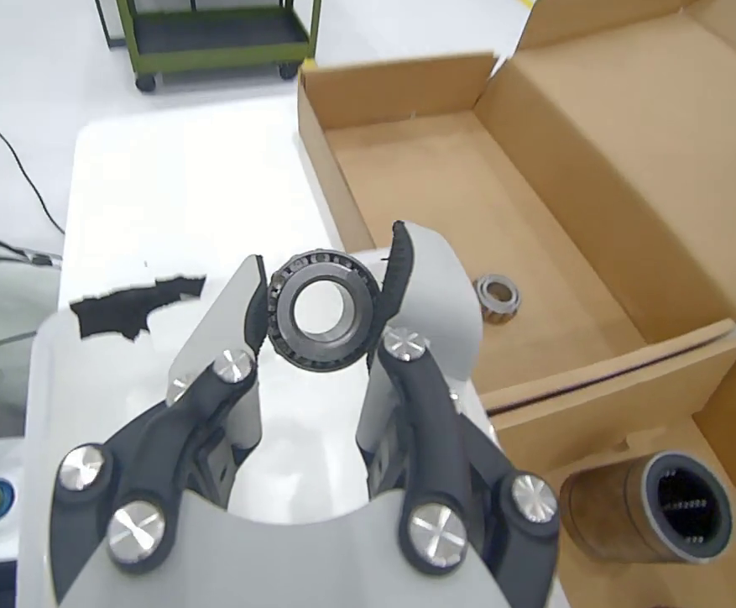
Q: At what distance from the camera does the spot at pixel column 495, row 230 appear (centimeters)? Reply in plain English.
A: Roughly 36.5 cm from the viewpoint.
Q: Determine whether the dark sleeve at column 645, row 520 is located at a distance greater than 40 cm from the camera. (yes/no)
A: No
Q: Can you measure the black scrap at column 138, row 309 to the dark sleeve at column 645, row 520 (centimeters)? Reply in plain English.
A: About 26.2 cm apart.
